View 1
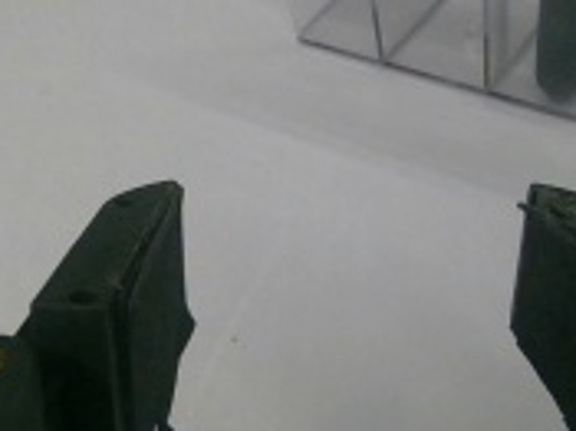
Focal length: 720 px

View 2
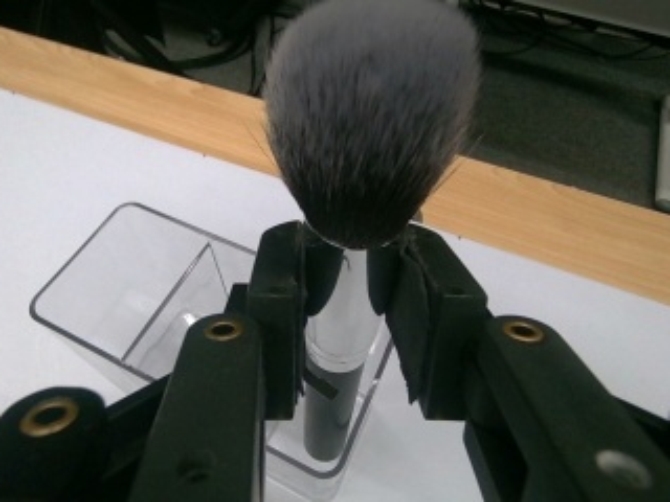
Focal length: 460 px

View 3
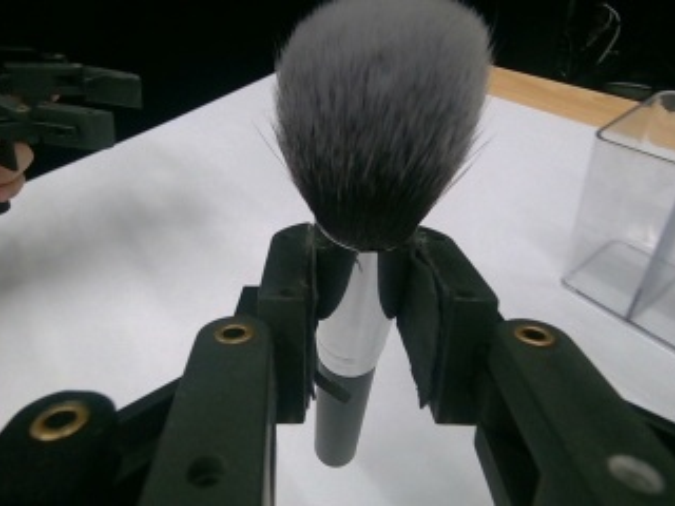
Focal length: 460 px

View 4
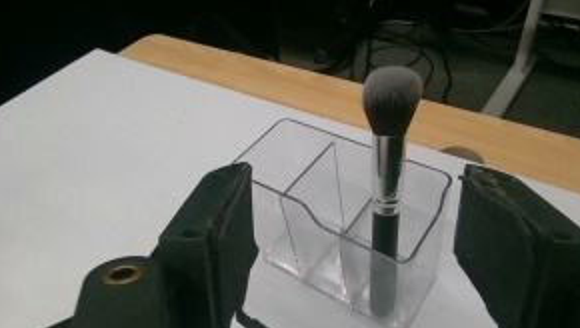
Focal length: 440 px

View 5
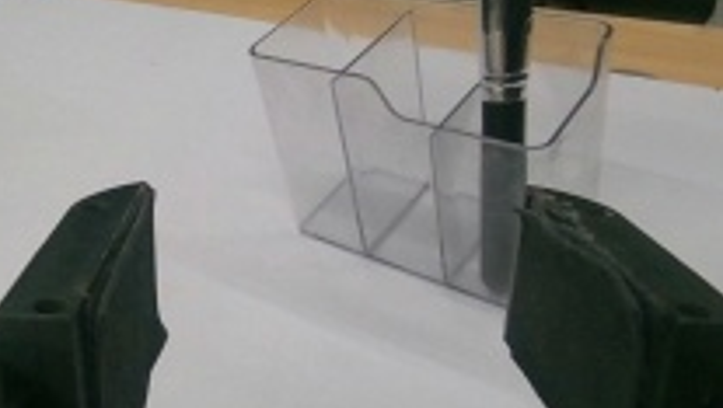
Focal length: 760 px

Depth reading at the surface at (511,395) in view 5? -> about 28.8 cm
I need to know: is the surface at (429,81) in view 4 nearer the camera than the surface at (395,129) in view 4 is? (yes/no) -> no
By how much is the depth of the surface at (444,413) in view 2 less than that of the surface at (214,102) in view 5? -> 39.4 cm
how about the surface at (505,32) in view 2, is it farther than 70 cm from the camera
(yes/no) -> yes
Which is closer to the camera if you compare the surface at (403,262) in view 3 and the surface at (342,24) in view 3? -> the surface at (342,24) in view 3
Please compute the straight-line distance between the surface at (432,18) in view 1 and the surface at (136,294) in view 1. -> about 17.5 cm
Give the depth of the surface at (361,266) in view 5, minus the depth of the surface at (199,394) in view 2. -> 29.2 cm
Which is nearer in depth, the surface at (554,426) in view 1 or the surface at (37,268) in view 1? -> the surface at (554,426) in view 1
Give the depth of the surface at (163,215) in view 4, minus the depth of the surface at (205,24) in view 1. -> 10.1 cm
